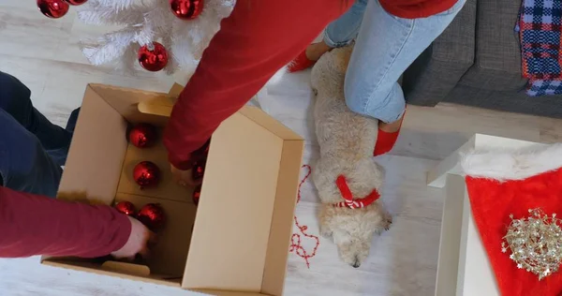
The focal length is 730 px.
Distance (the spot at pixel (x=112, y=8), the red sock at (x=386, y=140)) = 3.1 ft
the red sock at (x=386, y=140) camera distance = 7.3 ft
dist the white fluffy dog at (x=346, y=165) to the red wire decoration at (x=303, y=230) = 0.8 ft
